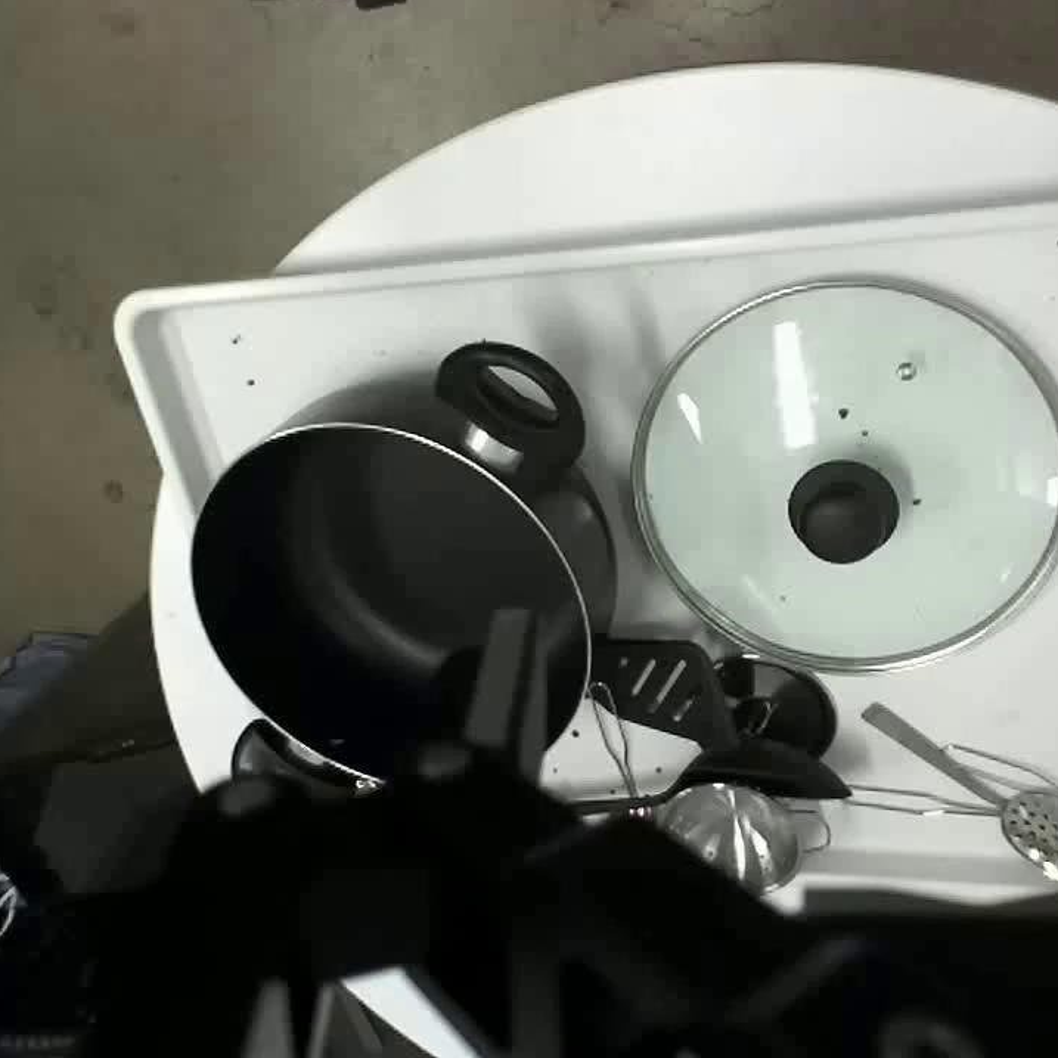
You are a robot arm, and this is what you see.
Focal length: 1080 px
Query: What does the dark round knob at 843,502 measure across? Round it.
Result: 5 cm
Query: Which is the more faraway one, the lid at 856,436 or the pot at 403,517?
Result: The pot
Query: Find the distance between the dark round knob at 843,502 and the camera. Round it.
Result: 58 cm
